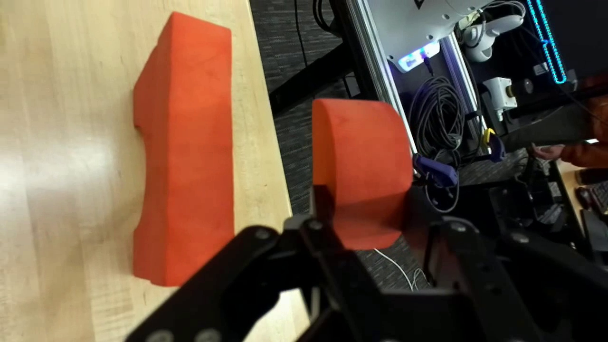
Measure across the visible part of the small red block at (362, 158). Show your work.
Physical size ≈ 7.5 cm
Endpoints: (362, 100), (363, 250)
Apparent size = √((363 - 362)² + (250 - 100)²) = 150 px
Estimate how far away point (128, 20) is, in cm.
30.2
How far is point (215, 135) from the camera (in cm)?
20.1
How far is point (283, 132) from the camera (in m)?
1.667
